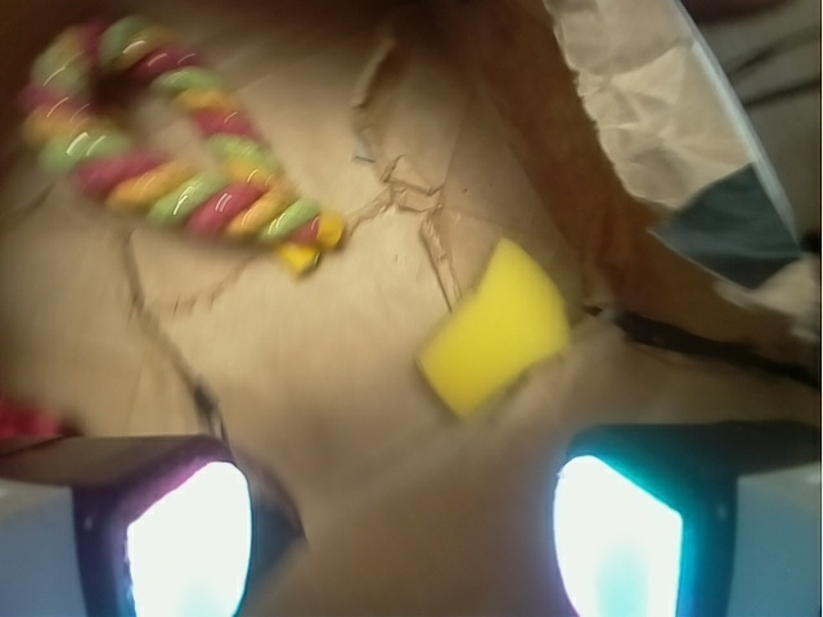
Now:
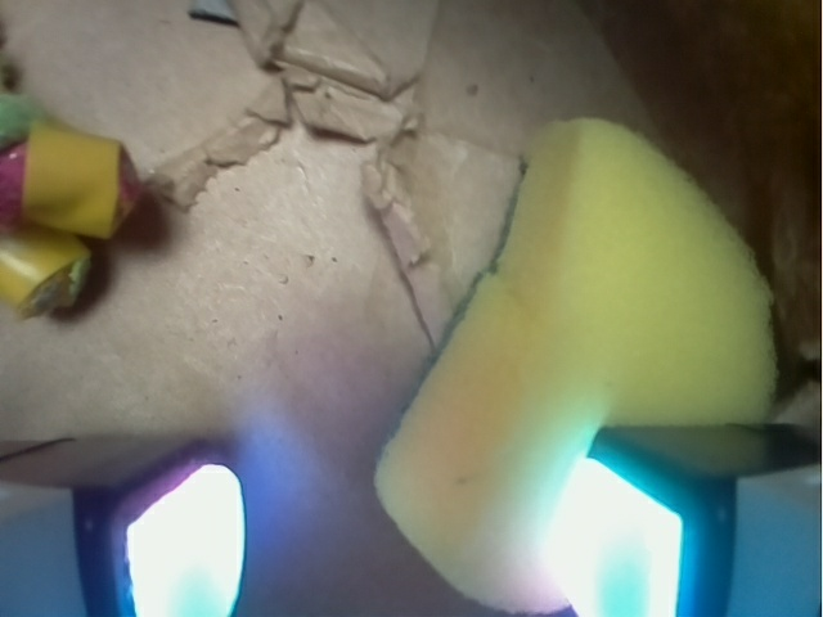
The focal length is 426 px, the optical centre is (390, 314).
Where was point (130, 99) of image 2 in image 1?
[331, 191]
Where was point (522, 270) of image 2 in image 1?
[478, 265]
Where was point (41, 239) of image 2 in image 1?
[313, 245]
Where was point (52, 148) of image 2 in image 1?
[326, 218]
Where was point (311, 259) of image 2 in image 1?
[396, 256]
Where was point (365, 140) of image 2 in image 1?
[421, 211]
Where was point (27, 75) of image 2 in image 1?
[288, 174]
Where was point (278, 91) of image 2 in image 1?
[388, 192]
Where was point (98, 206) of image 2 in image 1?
[336, 236]
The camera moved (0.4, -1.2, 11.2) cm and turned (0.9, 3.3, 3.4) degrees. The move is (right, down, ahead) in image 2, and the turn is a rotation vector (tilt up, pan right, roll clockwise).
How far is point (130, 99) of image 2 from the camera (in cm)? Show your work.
Same point in image 1: (331, 191)
Lens distortion: too large to triangulate
Estimated depth: about 6.5 cm
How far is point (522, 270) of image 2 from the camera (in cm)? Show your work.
Same point in image 1: (478, 265)
Lens distortion: small
With the camera's turn undone = (478, 265) rotated by (-0.9, -3.3, -3.4) degrees = (450, 268)
Parallax in x = 450 - 522 = -72 px
Pixels from centre = 450 - 390 = 60 px
Depth = (focal length * move right - pixels from centre * move ahead) / parallax = (426 * 0.4 - 60 * 11.2) / (-72) = (170.4 - 672) / (-72) = -501.6 / (-72) = 7.0 cm
